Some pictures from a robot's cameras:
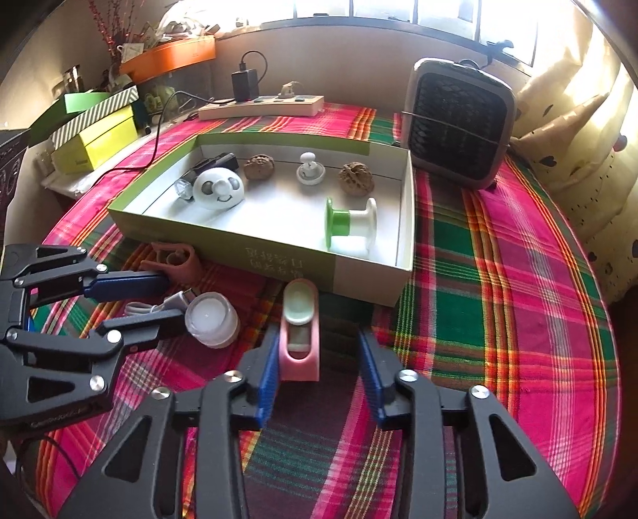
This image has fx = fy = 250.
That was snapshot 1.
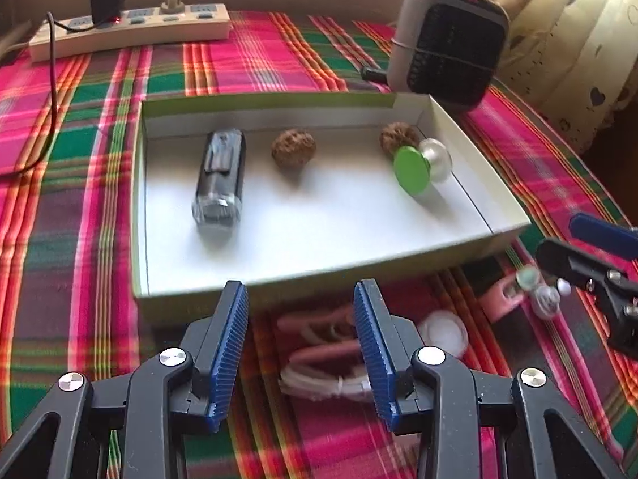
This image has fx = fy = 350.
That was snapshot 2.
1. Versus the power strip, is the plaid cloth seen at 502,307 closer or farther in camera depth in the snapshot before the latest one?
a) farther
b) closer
b)
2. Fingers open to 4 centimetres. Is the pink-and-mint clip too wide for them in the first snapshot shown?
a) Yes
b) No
b)
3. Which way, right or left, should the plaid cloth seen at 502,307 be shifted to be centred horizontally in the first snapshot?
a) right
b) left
b)
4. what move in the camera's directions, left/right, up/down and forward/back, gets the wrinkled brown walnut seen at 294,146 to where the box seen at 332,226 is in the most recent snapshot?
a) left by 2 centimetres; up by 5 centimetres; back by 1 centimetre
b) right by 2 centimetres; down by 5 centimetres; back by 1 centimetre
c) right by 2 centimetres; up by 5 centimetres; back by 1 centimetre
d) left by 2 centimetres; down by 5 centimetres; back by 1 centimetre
b)
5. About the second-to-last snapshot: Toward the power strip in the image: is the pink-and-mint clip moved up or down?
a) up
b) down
a)
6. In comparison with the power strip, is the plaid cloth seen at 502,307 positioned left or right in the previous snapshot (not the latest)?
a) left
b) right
b)
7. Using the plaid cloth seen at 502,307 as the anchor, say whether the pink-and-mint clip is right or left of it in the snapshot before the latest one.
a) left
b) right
a)
